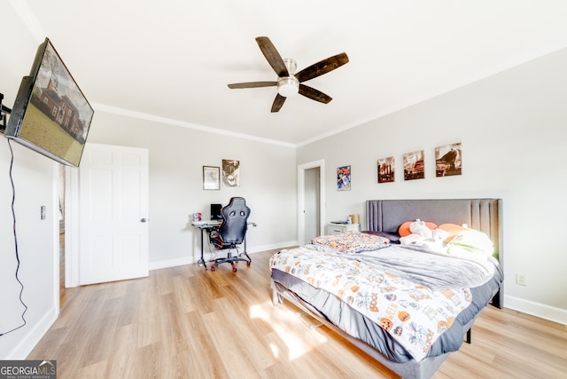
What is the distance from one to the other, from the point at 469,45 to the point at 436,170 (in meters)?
1.42

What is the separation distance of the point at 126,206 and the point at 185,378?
269 cm

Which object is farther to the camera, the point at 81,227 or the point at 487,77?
the point at 81,227

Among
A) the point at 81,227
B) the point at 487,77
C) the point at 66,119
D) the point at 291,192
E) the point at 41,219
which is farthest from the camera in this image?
the point at 291,192

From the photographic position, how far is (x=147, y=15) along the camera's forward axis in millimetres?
1699

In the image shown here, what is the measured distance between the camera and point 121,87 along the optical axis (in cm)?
275

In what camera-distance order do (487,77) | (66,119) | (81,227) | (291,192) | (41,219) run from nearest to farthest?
(66,119) → (41,219) → (487,77) → (81,227) → (291,192)

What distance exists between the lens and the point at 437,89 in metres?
2.78

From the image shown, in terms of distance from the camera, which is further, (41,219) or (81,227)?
(81,227)

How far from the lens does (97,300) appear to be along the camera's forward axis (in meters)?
2.52

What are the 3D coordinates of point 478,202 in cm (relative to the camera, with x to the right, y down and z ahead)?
(226, 15, 242)

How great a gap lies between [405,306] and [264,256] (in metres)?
3.49

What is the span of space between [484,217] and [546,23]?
5.99 feet

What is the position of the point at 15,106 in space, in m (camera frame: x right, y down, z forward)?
(-1.36, -0.42, 1.06)

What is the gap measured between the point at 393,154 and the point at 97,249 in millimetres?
4695

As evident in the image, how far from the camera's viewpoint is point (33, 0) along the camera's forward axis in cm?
156

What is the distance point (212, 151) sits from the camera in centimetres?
423

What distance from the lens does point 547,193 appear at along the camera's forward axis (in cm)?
207

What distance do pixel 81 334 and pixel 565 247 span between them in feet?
15.0

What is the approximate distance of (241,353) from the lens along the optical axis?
1645 millimetres

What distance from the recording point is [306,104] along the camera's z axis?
128 inches

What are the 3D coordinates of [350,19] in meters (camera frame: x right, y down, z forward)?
(0.56, -1.41, 1.74)

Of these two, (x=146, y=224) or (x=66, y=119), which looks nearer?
(x=66, y=119)
